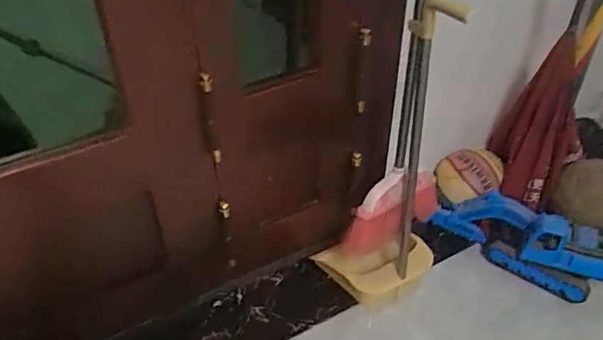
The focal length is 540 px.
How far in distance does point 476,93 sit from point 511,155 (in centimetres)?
21.0

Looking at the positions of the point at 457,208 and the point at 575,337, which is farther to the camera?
the point at 457,208

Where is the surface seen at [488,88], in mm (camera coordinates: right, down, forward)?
(526, -229, 1526)

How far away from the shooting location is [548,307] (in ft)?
4.777

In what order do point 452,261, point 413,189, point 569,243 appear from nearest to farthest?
1. point 413,189
2. point 569,243
3. point 452,261

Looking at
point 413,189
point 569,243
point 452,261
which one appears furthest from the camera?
point 452,261

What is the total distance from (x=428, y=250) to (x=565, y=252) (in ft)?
1.105

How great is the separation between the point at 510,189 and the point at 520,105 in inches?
9.43

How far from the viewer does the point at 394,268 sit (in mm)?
1385

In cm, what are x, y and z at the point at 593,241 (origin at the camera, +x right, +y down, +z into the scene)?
(72.2, 17.7, 134.6)

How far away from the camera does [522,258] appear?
142.3cm

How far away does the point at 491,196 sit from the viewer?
146.4cm

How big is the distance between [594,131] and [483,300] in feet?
2.132

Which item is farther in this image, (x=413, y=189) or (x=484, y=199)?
(x=484, y=199)

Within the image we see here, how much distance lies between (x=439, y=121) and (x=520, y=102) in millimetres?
223

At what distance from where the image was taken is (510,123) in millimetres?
1573

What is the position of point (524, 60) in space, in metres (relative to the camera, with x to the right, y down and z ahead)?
(0.602, -0.294, 1.470)

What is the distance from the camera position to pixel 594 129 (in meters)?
1.693

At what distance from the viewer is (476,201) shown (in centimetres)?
148.5

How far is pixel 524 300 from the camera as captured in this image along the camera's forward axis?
1477 mm

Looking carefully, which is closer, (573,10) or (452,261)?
(573,10)

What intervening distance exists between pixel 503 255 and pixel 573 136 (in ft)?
1.250

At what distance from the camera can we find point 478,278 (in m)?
1.525
